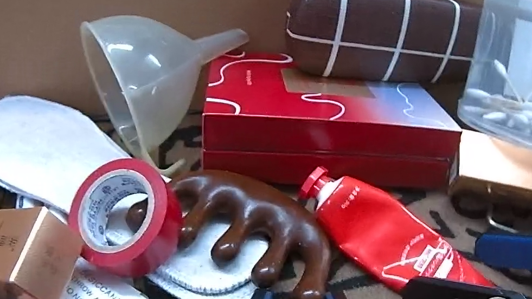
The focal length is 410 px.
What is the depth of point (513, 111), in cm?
21.4
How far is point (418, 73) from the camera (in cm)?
25.0
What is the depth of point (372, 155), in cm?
21.6
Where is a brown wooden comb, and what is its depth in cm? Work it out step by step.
Location: (251, 226)
Edge pixels: (173, 184), (329, 275)
Span in the image = sqrt((329 - 173)**2 + (275 - 184)**2) = 181 px
True span ~ 8.5 cm
Distance = focal length * true span / span in the image = 410 * 8.5 / 181 = 19.3 cm
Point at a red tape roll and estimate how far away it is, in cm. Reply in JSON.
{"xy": [127, 214], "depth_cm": 16.7}
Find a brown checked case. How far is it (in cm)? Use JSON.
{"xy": [382, 31], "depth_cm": 22.0}
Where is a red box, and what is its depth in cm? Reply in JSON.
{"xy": [316, 128], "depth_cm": 20.1}
